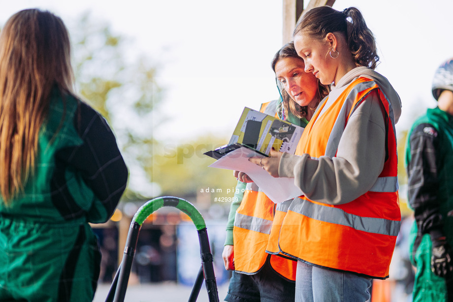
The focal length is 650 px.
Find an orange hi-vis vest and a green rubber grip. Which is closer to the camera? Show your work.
Orange hi-vis vest: at (353, 219), depth ~ 195.5 cm
Green rubber grip: at (170, 203), depth ~ 238.9 cm
Compare the depths: 195.5 < 238.9
Closer: orange hi-vis vest
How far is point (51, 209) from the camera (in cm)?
189.4
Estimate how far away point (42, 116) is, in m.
1.903
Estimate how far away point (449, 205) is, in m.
2.745
